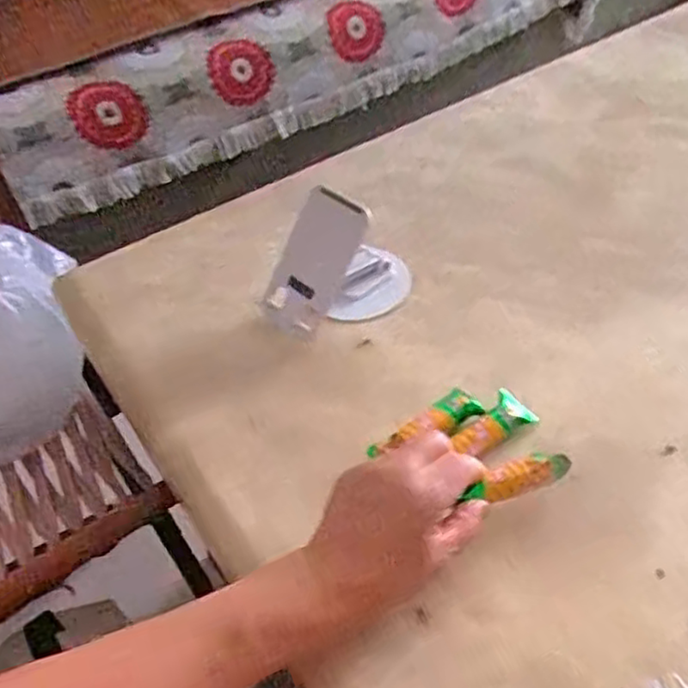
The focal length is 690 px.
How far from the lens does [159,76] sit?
1.113 metres

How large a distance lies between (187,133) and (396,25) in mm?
448

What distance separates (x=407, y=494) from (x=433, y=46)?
121.0 centimetres

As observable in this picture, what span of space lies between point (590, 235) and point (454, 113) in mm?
225

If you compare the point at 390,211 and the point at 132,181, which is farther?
the point at 132,181

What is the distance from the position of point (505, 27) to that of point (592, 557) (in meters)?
1.312

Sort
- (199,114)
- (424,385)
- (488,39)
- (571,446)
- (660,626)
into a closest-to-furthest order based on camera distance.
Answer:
(660,626) < (571,446) < (424,385) < (199,114) < (488,39)

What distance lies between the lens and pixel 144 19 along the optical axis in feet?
3.512

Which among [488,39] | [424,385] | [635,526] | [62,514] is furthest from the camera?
[488,39]

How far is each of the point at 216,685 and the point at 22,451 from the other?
40.4cm

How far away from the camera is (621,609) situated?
0.398 meters

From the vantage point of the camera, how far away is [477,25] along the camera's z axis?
1.390 metres

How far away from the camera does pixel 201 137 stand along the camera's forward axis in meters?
1.267

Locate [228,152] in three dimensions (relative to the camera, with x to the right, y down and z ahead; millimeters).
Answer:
(-215, -357, 1295)

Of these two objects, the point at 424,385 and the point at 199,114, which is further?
the point at 199,114

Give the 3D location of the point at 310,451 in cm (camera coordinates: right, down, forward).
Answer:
(-2.5, 8.1, 52.0)

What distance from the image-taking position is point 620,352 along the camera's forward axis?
53.8 cm

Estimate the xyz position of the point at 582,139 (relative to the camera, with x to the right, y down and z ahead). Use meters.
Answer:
(0.268, -0.229, 0.766)

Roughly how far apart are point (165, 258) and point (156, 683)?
0.418m

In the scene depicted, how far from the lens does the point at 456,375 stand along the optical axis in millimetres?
537

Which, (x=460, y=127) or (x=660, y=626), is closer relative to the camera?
(x=660, y=626)

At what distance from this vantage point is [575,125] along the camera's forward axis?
77.6 cm

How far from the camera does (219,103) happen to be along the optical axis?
1.228 meters
